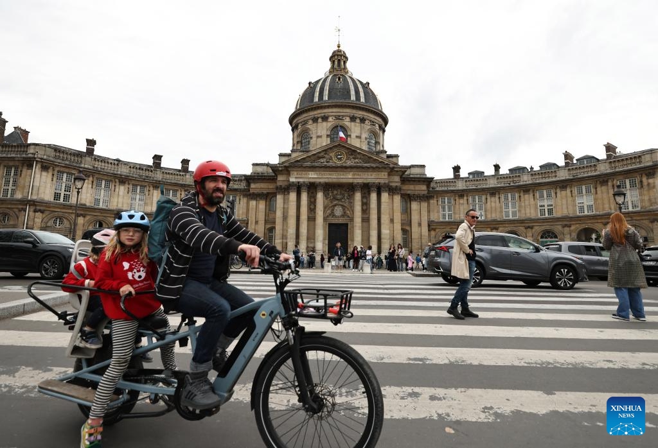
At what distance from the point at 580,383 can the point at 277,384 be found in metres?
3.02

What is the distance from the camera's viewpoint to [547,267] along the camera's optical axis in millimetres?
10930

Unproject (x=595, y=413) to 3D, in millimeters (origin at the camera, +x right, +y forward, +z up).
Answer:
(2126, 2689, -1507)

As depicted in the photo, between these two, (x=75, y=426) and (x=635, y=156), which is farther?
(x=635, y=156)

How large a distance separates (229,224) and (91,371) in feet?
4.77

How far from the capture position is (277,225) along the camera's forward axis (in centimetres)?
3659

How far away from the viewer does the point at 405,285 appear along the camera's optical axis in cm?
1173

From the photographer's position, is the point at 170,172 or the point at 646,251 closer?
the point at 646,251

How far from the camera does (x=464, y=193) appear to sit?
44.1 metres

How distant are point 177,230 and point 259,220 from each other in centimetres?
3719

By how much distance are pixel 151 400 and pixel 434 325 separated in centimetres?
430

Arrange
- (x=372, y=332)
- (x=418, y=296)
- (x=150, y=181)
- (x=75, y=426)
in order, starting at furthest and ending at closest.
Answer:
(x=150, y=181) > (x=418, y=296) > (x=372, y=332) > (x=75, y=426)

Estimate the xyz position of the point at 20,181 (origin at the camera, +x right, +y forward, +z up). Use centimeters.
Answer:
(-3265, 3572, 445)

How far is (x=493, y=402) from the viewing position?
2.84 metres

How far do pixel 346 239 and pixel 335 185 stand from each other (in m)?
6.01

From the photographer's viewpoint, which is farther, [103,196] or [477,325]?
[103,196]

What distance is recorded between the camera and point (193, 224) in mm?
2215

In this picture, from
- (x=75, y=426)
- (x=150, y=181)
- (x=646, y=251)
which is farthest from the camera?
(x=150, y=181)

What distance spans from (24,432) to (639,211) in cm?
4596

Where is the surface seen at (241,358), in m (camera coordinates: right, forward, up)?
(-0.57, 2.21, -0.88)

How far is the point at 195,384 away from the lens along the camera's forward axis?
2.19 m

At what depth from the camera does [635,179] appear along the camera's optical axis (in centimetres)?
3525

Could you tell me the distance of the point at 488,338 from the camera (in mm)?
4777
